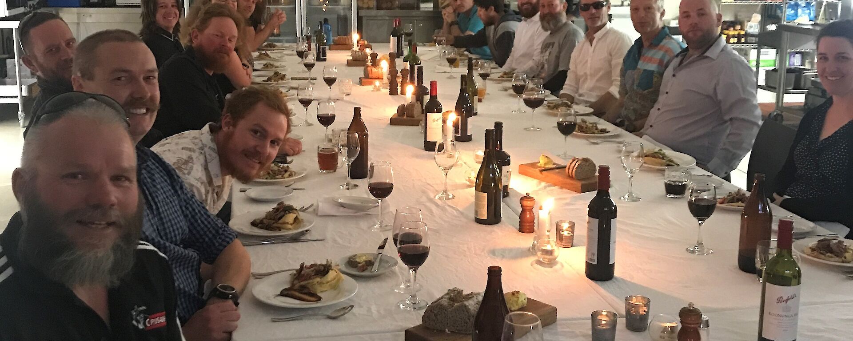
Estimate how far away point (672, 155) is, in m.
2.760
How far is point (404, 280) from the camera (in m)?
1.674
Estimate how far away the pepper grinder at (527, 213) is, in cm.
203.1
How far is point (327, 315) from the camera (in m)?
1.544
